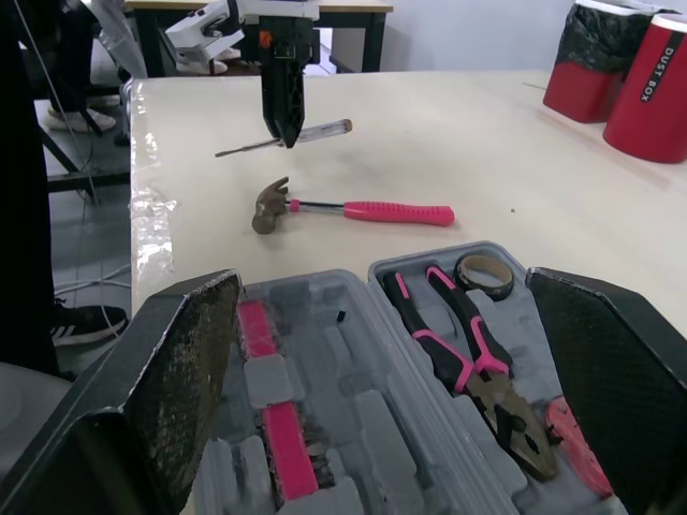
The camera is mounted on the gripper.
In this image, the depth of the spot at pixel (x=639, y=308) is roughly 7.0 cm.
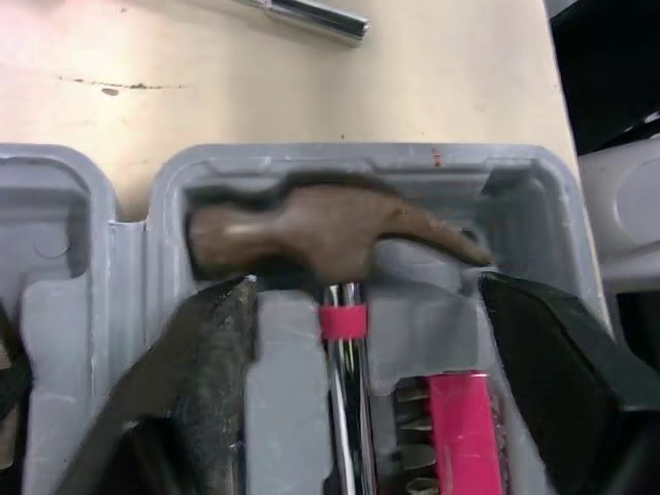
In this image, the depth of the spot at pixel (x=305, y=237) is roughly 10.1 cm.
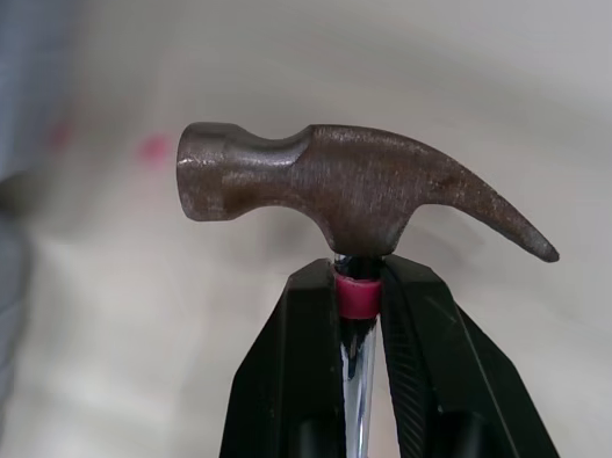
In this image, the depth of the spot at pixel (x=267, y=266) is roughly 12.1 cm.
